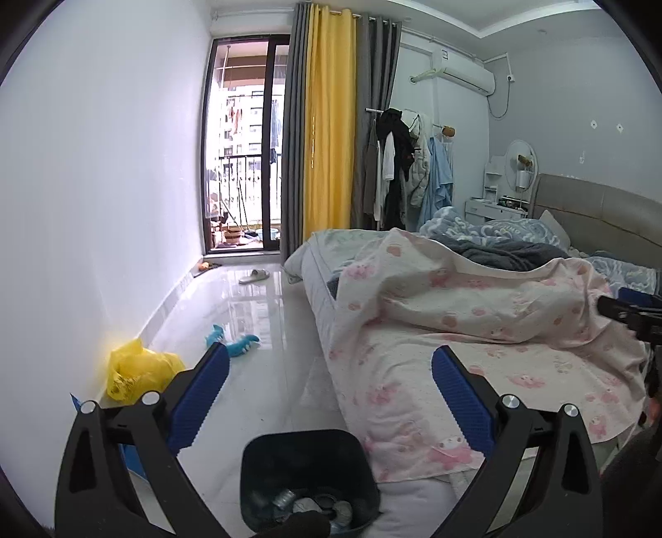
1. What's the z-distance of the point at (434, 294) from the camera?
Roughly 49.0 cm
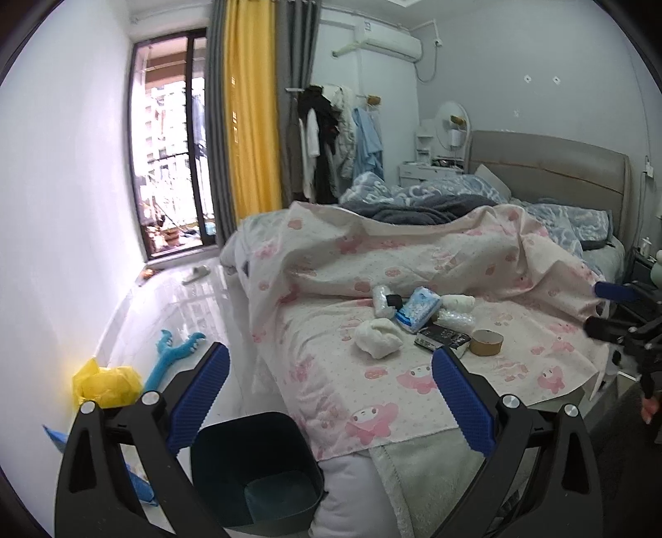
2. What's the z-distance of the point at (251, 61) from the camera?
Roughly 146.5 cm
